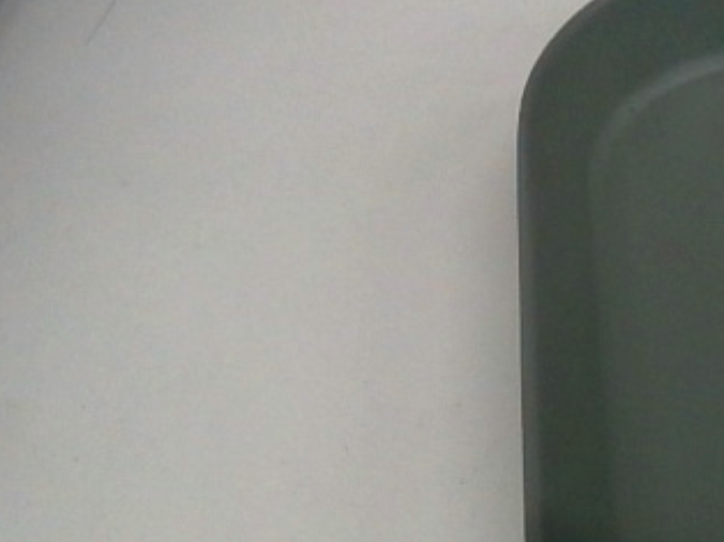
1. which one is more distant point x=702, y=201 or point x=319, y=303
point x=319, y=303
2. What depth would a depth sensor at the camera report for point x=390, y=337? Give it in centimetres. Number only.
15.2
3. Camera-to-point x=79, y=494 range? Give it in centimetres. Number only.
15.6
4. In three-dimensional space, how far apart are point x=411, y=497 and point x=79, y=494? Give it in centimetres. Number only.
6.1
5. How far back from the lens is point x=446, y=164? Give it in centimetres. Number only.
17.9
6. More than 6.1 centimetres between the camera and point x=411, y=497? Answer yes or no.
Yes.
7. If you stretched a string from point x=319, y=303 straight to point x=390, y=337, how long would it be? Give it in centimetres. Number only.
1.8
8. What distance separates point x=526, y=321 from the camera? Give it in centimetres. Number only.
11.6
